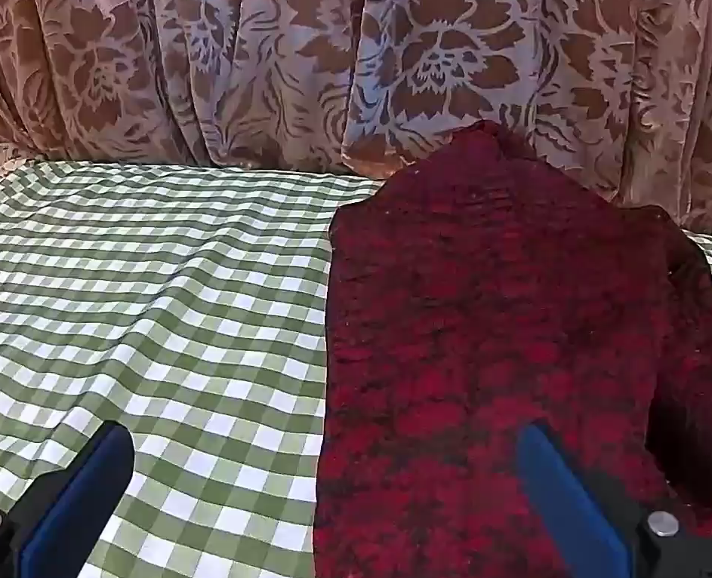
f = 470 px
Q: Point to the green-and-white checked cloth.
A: (96, 319)
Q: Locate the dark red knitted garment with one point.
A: (482, 319)
